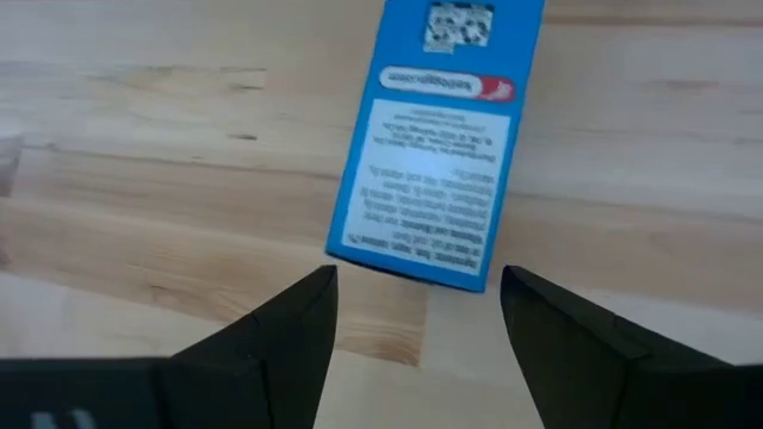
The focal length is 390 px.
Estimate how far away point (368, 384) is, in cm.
17.2
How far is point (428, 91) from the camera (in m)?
0.10
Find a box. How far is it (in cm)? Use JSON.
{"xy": [435, 156], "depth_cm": 10.3}
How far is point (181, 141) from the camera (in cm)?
21.5
